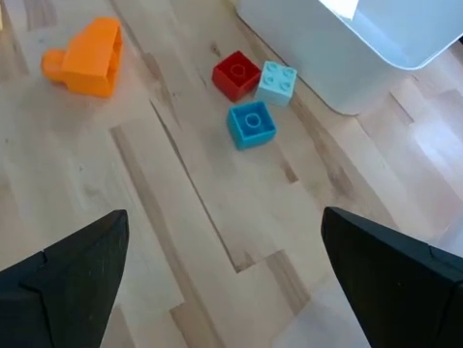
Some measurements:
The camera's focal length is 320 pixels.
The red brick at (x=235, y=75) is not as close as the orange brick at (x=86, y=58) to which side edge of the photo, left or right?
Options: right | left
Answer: left
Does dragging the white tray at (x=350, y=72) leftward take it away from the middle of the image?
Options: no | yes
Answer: no
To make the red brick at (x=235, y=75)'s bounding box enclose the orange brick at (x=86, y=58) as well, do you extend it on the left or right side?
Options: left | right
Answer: left
